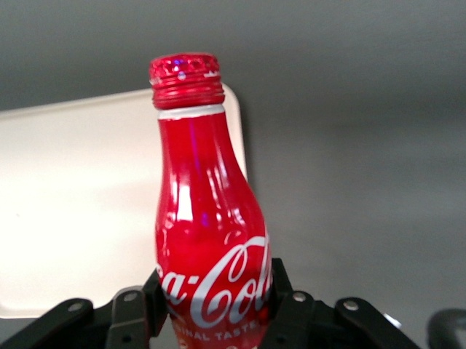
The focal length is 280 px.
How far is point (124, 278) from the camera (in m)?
0.333
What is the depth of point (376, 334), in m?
0.083
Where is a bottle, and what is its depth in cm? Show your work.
Location: (214, 262)
Edges: (159, 203), (256, 199)
Size in pixels = √((256 - 159)² + (203 - 199)²) = 97 px
Physical size ≈ 4.0 cm
Depth = focal length · physical size / size in pixels = 280 · 4.0 / 97 = 11.5 cm
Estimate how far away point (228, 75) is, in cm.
30.6
